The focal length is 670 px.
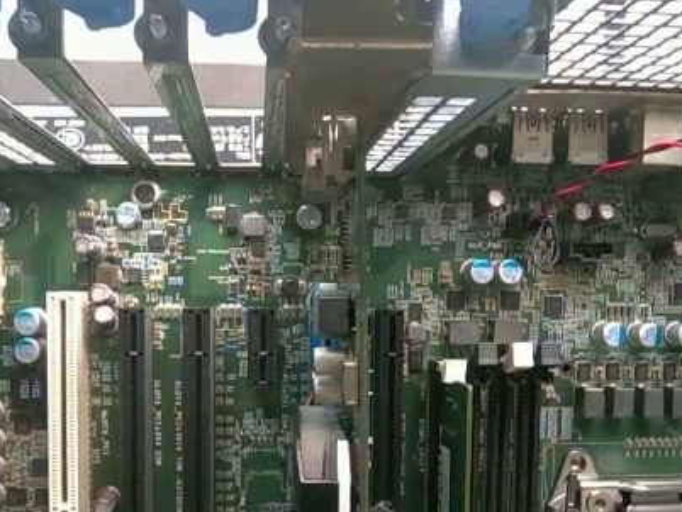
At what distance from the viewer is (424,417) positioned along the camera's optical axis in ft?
0.730

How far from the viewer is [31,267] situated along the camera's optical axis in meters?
0.210

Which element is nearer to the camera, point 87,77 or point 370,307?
point 87,77

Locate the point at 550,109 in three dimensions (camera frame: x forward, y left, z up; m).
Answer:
(0.215, -0.064, 0.045)

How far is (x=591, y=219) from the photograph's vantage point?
22.6cm

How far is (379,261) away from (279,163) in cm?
4.7

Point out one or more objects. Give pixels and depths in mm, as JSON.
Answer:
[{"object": "motherboard", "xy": [246, 268], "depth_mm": 219}]

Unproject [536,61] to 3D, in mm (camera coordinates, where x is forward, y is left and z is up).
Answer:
(118, -33, 33)

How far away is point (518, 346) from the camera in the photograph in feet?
0.689

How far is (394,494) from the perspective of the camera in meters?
0.216

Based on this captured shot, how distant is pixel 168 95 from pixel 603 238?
0.160 m

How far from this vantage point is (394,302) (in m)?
0.224

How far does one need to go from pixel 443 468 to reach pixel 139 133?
0.135 metres

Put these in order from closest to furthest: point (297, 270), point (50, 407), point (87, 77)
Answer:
point (87, 77) → point (50, 407) → point (297, 270)

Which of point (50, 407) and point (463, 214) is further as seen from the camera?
point (463, 214)

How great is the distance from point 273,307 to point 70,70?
0.381 ft

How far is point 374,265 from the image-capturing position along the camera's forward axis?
0.734 ft

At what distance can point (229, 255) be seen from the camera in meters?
0.218
